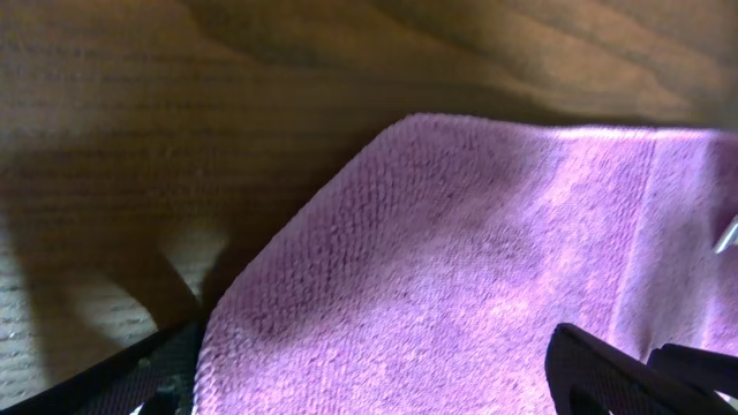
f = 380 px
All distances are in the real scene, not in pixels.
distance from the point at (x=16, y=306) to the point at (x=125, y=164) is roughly 3.8cm
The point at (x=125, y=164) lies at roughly 8.3cm from the camera.
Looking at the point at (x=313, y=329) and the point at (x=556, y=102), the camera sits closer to the point at (x=313, y=329).
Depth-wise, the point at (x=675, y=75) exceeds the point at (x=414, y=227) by 4.9cm.
